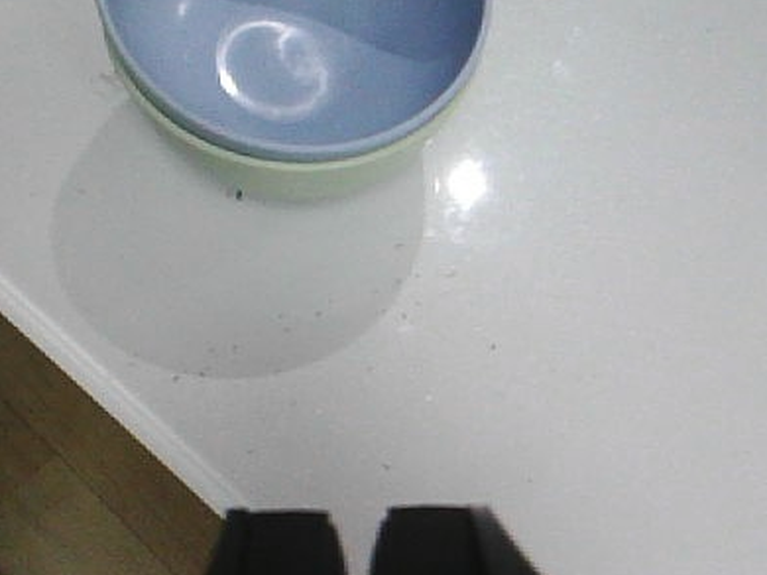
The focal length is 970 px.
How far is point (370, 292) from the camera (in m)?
0.365
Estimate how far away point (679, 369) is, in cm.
36.1
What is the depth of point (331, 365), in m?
0.352
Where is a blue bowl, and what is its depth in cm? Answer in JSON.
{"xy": [294, 10], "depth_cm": 39.1}
